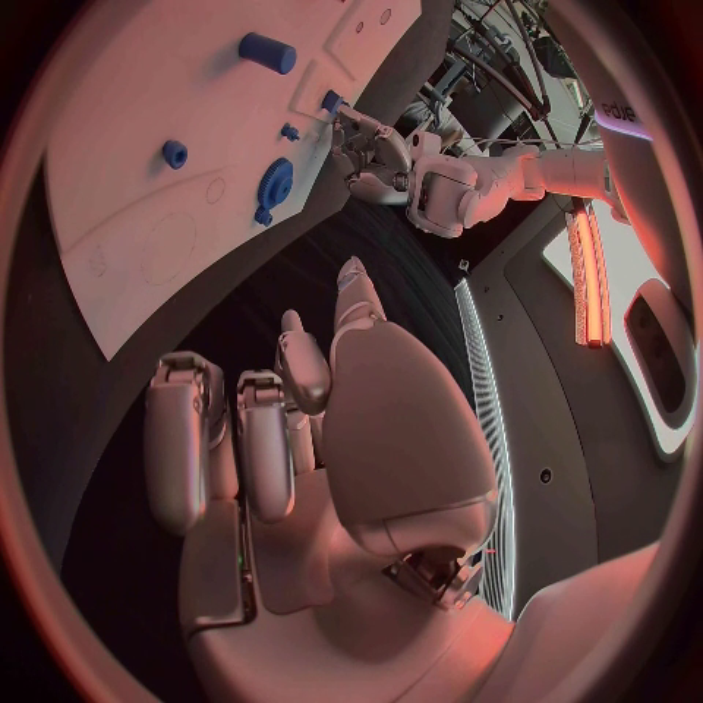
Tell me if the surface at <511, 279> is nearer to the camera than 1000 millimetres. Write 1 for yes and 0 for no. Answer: 0
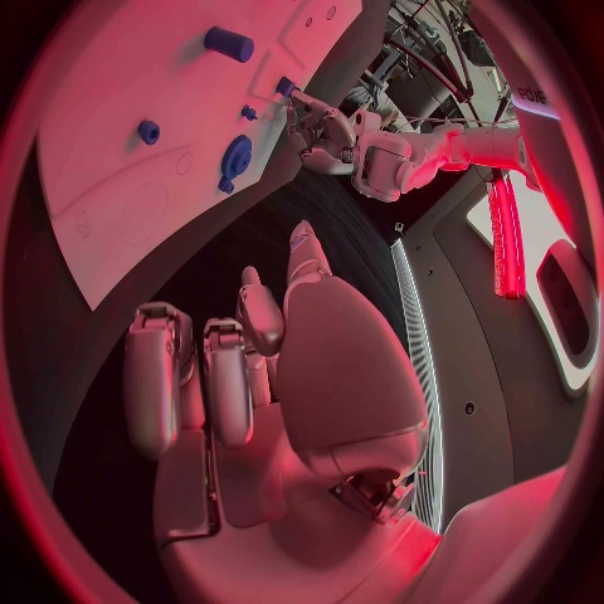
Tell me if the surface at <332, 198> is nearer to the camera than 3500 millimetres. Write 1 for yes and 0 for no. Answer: 1
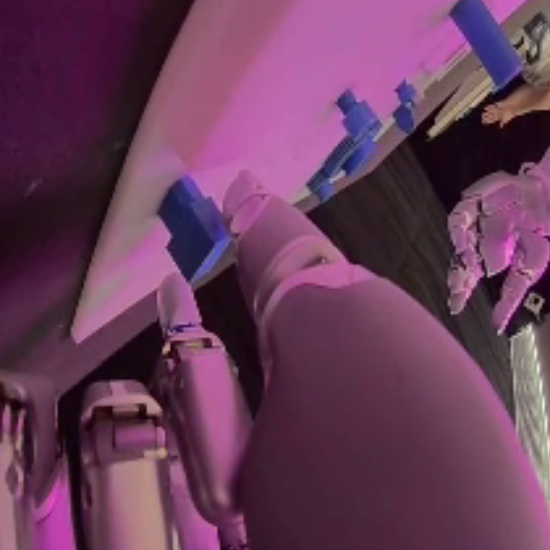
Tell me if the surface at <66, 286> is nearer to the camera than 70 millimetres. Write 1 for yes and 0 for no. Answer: 0
